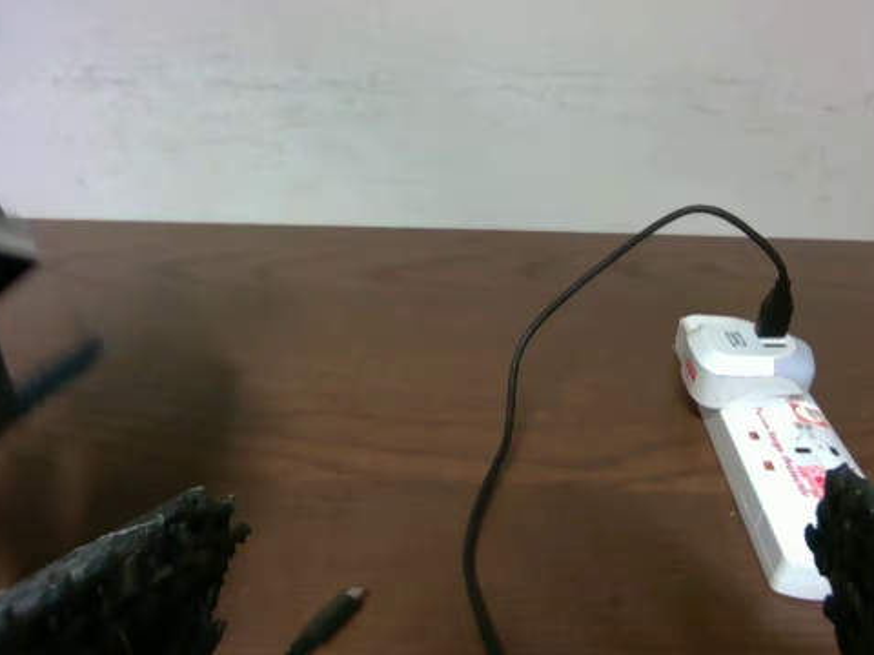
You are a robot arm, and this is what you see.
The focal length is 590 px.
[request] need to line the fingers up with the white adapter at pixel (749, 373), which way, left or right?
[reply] right
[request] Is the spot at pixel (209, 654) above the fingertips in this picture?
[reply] no
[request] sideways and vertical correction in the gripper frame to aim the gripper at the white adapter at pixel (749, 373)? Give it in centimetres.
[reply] right: 13.3 cm; down: 8.9 cm
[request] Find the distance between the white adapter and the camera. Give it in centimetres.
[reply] 32.7 cm
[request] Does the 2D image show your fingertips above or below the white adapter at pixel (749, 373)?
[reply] below
